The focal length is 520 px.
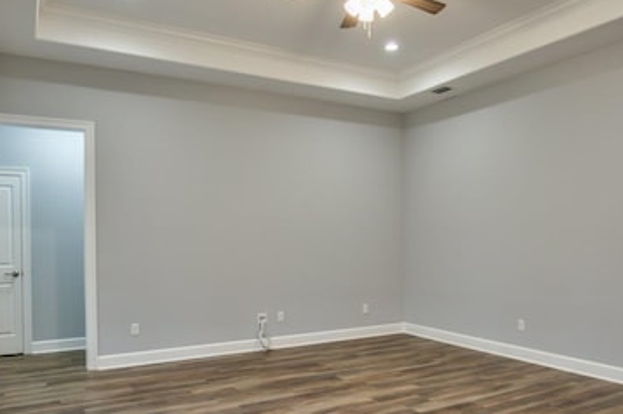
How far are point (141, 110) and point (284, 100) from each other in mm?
1644

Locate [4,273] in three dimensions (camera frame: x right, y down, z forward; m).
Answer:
(-3.48, 0.77, 5.96)

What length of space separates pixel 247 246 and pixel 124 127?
70.2 inches

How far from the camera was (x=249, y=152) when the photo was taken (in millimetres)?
6027

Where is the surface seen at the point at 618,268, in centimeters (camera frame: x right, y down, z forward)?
(272, 55, 454)

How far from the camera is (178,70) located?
5.43 meters

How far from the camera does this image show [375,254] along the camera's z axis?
6802 mm

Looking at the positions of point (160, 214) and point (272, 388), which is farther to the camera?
point (160, 214)

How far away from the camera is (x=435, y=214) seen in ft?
21.5

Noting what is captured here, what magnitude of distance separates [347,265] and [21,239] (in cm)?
382

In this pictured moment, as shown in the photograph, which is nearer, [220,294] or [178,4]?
[178,4]

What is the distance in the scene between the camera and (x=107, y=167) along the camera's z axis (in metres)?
5.31

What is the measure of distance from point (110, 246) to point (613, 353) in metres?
4.83

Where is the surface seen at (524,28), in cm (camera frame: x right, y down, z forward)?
(197, -163, 493)

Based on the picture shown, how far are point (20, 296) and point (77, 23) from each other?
316 cm

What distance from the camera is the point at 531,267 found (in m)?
5.31

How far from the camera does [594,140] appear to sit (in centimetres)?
483

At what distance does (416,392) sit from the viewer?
4252mm

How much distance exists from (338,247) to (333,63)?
7.17 feet

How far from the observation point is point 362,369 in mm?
5005
